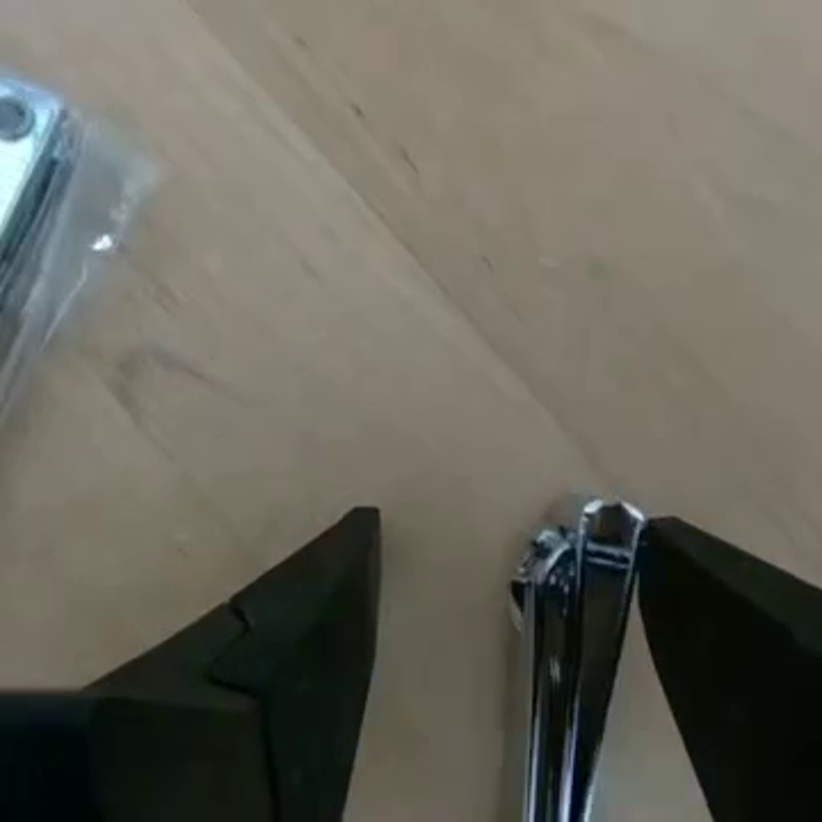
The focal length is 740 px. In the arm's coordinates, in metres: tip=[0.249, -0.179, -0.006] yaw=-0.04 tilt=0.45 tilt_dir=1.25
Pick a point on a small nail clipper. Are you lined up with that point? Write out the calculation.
Small nail clipper: pixel (578, 629)
Going straight down, the gripper lands at: (504, 544)
Gap right in the picture ≈ 0.009 m
Gap up in the picture ≈ -0.012 m
Picture right, in the arm's axes = (cos(yaw), sin(yaw)) = (cos(-0.04), sin(-0.04)) = (0.999, -0.040)
Picture up, in the arm's axes = (-sin(yaw), cos(yaw)) = (0.040, 0.999)
Move = gap right · picture right + gap up · picture up = 0.009 · (0.999, -0.040) + (-0.012) · (0.040, 0.999) = (0.009, -0.012) m
Goal = tip + move = (0.249, -0.179) + (0.009, -0.012) = (0.258, -0.191) m
Distance to move = √(0.009² + (-0.012)²) = 0.015 m
Lined up (within 0.02 m)? 0.015 < 0.02, so yes
